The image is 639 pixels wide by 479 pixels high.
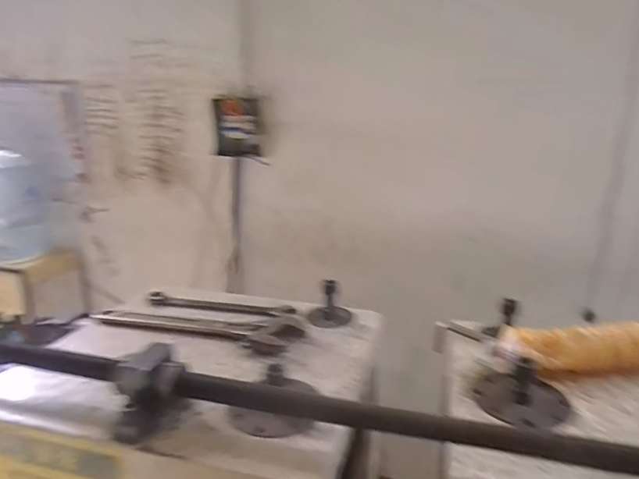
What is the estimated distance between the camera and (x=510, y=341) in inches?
20.27

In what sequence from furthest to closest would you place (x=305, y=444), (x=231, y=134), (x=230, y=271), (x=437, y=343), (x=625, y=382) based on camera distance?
(x=230, y=271), (x=231, y=134), (x=437, y=343), (x=625, y=382), (x=305, y=444)

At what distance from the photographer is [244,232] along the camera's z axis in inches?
71.31

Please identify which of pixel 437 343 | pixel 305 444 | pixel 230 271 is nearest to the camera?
pixel 305 444

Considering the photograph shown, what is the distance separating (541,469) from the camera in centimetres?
38.7

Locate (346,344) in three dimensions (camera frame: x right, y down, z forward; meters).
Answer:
(0.033, 0.128, 0.569)

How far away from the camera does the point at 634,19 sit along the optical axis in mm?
1404

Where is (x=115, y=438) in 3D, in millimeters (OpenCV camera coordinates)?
(-179, 175, 412)

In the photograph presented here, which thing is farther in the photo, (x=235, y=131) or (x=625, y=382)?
(x=235, y=131)

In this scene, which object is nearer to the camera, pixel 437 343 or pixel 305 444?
pixel 305 444

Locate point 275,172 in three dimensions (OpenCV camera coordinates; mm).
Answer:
(-166, -252, 1768)

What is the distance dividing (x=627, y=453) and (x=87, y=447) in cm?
43.1

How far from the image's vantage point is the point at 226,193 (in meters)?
1.774

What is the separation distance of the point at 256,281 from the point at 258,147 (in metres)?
0.516

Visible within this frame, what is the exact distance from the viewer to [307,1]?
68.82 inches

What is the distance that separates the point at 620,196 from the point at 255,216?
1216mm

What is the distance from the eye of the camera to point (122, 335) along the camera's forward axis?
0.660m

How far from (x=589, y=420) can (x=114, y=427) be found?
0.435 metres

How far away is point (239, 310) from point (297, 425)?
0.878 feet

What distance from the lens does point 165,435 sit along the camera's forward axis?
417 millimetres

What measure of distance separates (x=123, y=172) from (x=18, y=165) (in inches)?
15.20

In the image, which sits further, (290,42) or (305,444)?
(290,42)

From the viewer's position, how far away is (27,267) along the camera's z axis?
204.0cm
